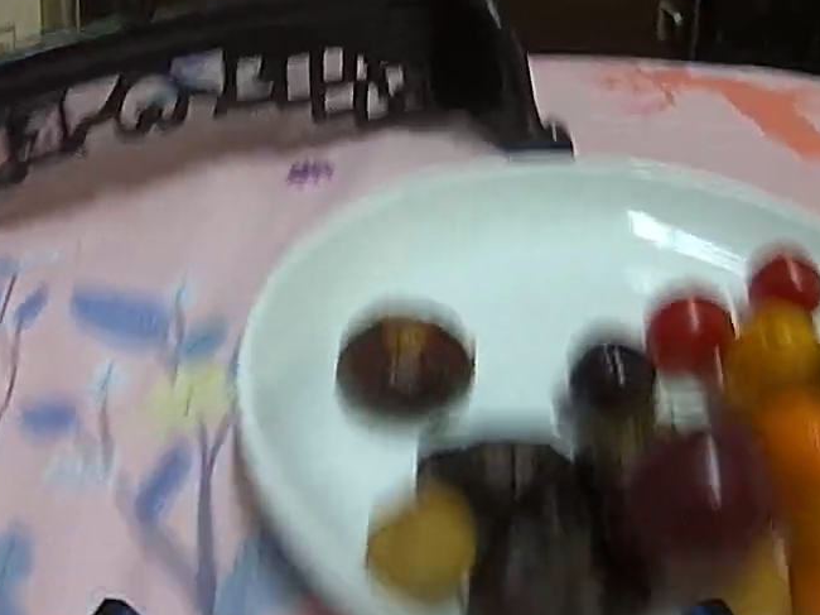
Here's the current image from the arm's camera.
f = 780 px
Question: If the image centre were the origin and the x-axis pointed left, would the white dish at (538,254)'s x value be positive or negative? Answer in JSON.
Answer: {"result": "negative"}

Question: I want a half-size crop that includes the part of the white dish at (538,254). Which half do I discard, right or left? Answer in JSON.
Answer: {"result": "left"}

